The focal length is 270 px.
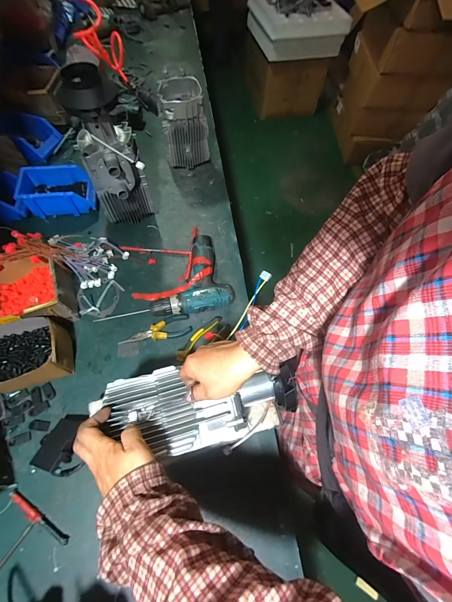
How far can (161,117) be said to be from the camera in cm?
72.8

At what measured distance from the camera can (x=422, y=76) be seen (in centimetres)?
150.3

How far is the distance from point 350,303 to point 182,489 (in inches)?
11.20

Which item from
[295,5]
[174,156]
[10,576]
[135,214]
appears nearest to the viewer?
[10,576]

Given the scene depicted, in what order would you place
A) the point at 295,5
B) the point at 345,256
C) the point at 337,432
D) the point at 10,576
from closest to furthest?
the point at 337,432 → the point at 345,256 → the point at 10,576 → the point at 295,5

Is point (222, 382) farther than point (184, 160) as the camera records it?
No

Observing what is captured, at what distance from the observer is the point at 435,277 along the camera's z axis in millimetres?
146

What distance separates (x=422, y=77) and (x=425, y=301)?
2.098 m

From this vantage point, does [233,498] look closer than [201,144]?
Yes

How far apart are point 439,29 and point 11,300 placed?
2.121m

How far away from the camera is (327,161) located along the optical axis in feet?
6.975

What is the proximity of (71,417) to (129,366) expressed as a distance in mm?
141

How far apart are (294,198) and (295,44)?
959mm

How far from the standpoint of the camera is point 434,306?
0.482 ft

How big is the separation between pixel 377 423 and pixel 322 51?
8.346ft

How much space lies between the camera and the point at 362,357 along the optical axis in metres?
0.203

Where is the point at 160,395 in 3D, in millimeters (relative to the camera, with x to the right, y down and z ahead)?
(-96, 139, 396)

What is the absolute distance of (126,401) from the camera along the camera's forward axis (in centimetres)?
38.8

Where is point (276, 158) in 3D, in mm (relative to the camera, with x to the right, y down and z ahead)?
(403, -1148, 2155)

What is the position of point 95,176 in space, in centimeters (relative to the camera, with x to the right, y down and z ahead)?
(-28.9, -27.4, 59.3)

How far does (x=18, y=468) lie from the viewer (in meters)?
0.486

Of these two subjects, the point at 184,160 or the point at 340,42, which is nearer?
the point at 184,160

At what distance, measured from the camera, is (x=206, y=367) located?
33.7cm
